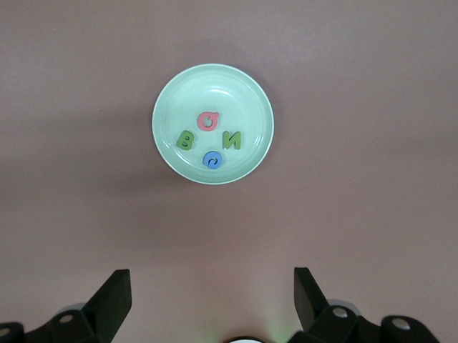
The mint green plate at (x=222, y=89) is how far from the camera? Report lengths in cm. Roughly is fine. Approximately 45 centimeters
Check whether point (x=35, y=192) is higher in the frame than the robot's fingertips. Yes
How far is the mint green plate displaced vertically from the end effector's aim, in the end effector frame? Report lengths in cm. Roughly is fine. 16 centimeters up
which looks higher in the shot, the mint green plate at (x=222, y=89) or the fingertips The mint green plate at (x=222, y=89)
